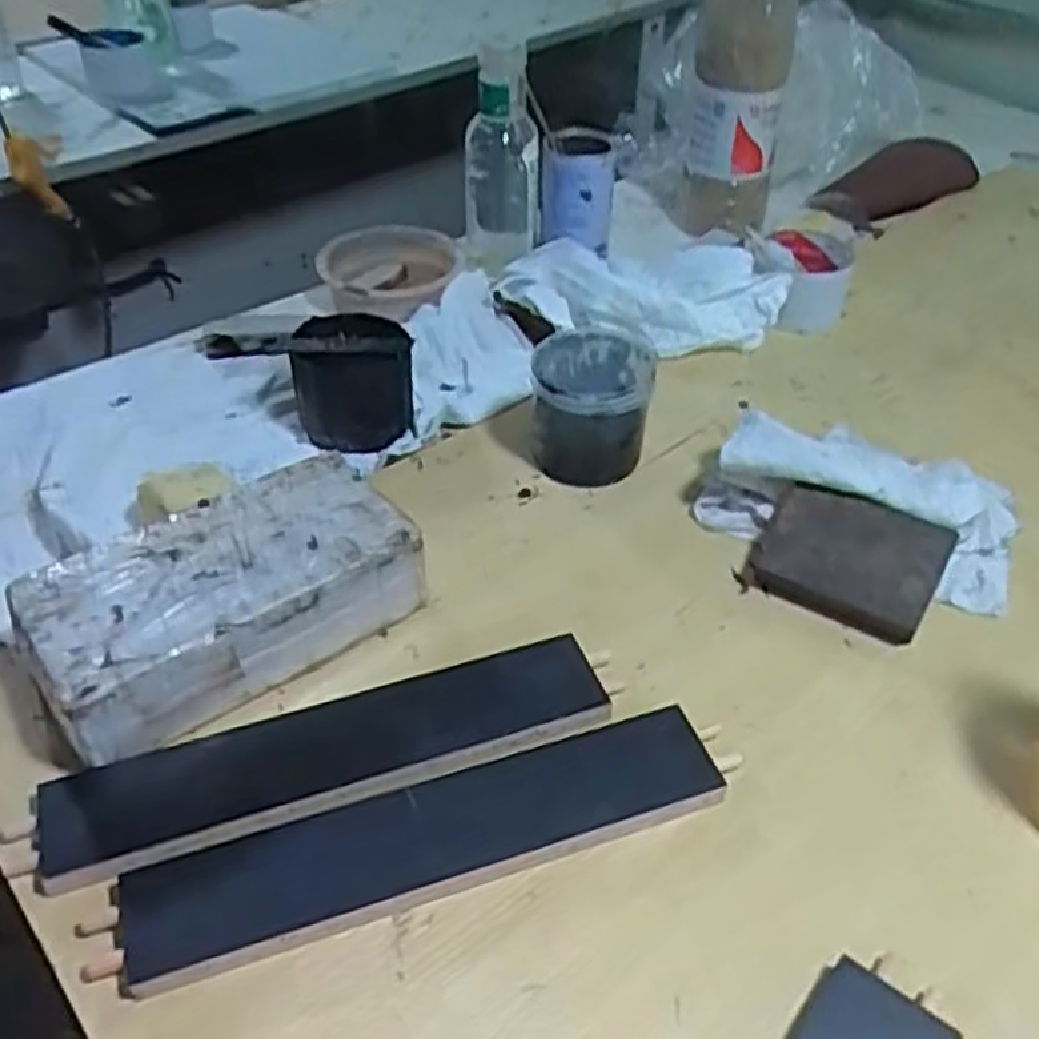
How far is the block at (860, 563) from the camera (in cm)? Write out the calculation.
Endpoints: (763, 526), (934, 595)
True size ~ 11.2 cm
Size in pixels = sqrt((934 - 763)**2 + (595 - 526)**2) = 184 px
Focal length ~ 1010 px
Depth = focal length * true size / size in pixels = 1010 * 11.2 / 184 = 61.5 cm
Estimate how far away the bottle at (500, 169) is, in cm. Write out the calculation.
Endpoints: (502, 38), (500, 268)
True size ~ 20.7 cm
Size in pixels = sqrt((502 - 500)**2 + (268 - 38)**2) = 230 px
Depth = focal length * true size / size in pixels = 1010 * 20.7 / 230 = 90.9 cm
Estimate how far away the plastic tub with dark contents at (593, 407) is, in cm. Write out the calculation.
Endpoints: (593, 326), (593, 487)
True size ~ 11.1 cm
Size in pixels = 487 - 326 = 161 px
Depth = focal length * true size / size in pixels = 1010 * 11.1 / 161 = 69.6 cm
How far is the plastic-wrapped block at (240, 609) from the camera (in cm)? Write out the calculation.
Endpoints: (36, 685), (415, 525)
True size ~ 22.7 cm
Size in pixels = sqrt((415 - 36)**2 + (685 - 525)**2) = 411 px
Depth = focal length * true size / size in pixels = 1010 * 22.7 / 411 = 55.8 cm
